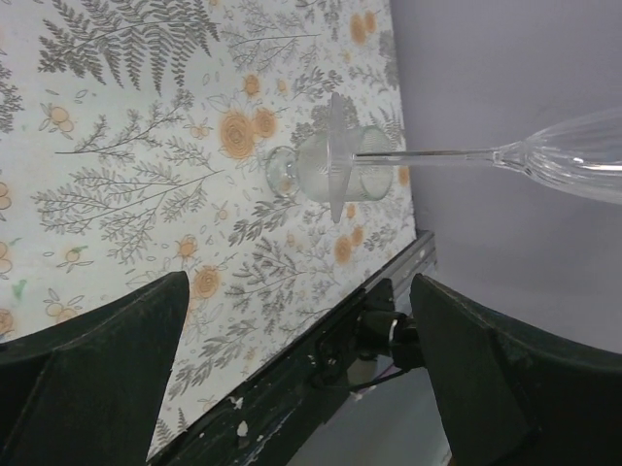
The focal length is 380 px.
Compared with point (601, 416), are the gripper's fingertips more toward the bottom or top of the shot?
The gripper's fingertips are closer to the top edge than point (601, 416).
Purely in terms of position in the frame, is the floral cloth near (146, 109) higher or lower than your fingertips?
The floral cloth near (146, 109) is higher in the frame.
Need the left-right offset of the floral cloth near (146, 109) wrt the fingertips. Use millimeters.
Something like 121 mm left.
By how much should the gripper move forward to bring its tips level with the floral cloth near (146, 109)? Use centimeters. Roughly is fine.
Looks like 18 cm.
